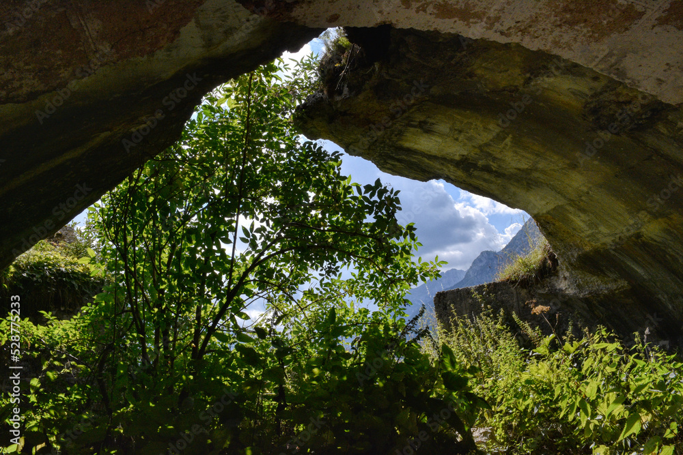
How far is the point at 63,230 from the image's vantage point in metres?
12.0

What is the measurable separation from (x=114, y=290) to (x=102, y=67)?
1.42 meters

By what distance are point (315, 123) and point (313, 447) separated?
3.78 m

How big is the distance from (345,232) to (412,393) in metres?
1.09

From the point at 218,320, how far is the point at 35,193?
1.27 metres

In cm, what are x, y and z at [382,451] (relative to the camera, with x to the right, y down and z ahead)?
(19, 106, 191)

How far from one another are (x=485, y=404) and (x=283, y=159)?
2.13 metres

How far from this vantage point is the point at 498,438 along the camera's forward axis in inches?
116

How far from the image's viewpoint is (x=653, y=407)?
6.58ft

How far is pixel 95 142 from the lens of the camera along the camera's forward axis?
90.4 inches

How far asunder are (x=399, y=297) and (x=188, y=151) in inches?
72.8

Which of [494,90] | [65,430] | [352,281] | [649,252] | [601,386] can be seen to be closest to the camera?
[65,430]

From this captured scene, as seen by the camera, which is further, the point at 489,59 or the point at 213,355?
the point at 489,59

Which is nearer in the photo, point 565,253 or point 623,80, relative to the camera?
point 623,80

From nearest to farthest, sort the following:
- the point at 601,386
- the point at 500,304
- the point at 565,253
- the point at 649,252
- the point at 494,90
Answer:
1. the point at 601,386
2. the point at 494,90
3. the point at 649,252
4. the point at 565,253
5. the point at 500,304

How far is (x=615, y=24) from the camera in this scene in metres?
2.08

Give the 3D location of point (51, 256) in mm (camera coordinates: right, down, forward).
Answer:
(-5975, 591, 8328)

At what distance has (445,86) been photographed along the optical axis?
154 inches

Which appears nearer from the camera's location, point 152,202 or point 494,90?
point 152,202

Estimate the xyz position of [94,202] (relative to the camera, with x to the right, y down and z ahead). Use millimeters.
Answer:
(-1730, -177, 2832)

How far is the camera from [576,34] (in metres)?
2.14

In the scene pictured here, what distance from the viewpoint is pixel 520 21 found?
6.92ft

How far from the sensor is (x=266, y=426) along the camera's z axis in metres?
2.00
